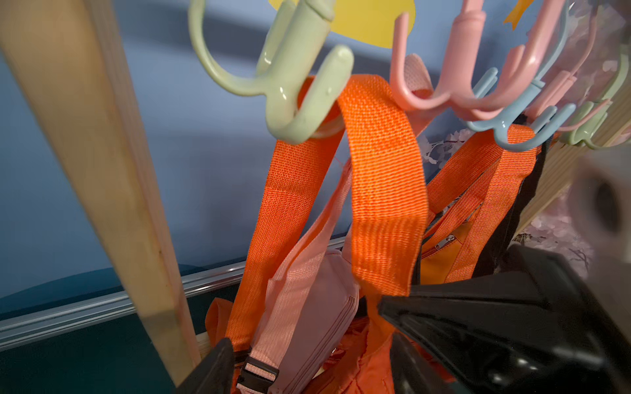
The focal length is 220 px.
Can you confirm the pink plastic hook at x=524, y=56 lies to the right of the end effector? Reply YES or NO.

YES

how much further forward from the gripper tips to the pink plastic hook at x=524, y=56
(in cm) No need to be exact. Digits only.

4

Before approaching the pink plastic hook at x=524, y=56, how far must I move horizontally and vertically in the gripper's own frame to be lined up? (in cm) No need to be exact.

right by 8, then up by 10

